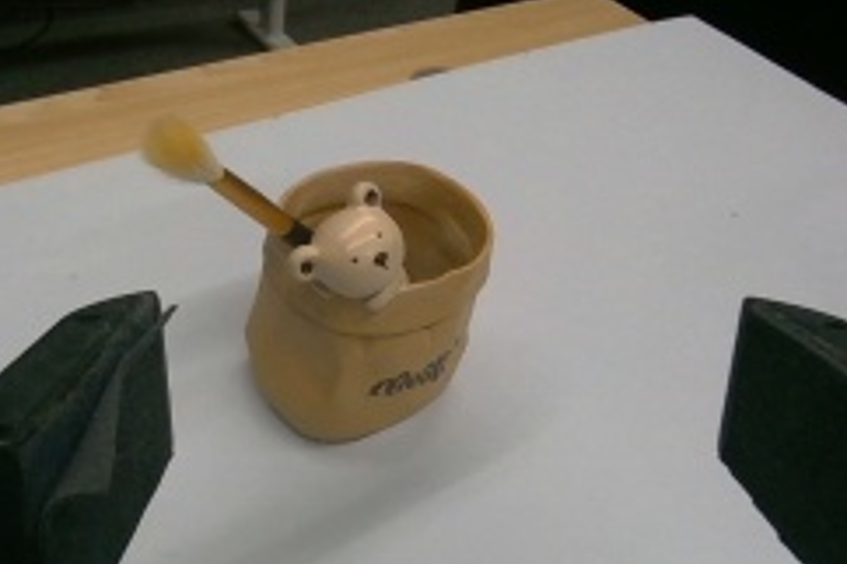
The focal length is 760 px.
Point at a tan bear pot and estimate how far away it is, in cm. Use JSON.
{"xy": [351, 362], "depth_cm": 25.4}
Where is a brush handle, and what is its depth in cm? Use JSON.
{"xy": [232, 190], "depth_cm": 20.2}
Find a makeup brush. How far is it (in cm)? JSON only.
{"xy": [176, 152], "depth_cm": 18.2}
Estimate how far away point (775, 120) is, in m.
0.513
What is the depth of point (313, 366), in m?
0.260
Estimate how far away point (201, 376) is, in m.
0.301
